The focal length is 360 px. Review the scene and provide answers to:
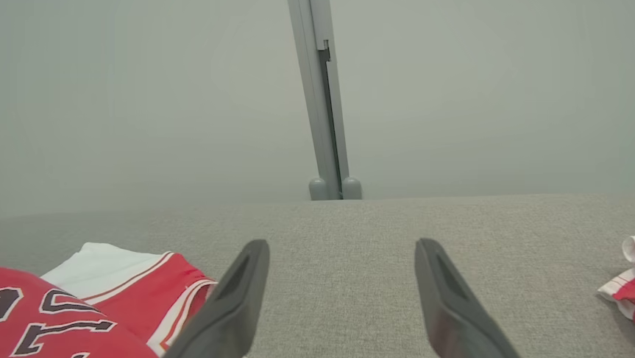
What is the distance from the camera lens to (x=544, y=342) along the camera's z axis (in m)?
0.215

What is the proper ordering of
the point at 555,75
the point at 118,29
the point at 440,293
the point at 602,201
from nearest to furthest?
the point at 440,293 < the point at 602,201 < the point at 555,75 < the point at 118,29

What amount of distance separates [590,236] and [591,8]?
0.417 m

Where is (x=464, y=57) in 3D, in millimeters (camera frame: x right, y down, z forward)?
(242, -199, 609)

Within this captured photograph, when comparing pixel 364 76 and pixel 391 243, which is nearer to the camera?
pixel 391 243

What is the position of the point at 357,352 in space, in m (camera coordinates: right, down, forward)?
(0.025, 0.114, 0.227)

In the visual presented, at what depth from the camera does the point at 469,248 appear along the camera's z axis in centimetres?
31.1

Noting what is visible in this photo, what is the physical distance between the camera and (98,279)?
0.336 m

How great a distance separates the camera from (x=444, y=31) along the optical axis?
598mm

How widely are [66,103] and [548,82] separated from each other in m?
0.942

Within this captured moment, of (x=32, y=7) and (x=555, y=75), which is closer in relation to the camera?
(x=555, y=75)

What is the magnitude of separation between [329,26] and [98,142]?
1.897 ft

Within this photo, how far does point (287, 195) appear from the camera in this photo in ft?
2.651

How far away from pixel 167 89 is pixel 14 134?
0.438 metres

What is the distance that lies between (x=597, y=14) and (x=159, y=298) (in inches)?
27.30

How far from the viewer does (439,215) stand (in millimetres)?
372

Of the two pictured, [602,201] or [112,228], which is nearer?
[602,201]

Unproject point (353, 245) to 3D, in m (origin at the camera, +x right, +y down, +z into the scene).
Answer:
(0.033, 0.063, 0.338)

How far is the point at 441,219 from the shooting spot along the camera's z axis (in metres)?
0.365

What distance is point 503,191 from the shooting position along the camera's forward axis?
0.700 m

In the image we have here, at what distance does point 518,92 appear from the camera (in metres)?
0.614

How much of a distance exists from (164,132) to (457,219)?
25.75 inches

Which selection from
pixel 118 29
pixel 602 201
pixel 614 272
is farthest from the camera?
pixel 118 29
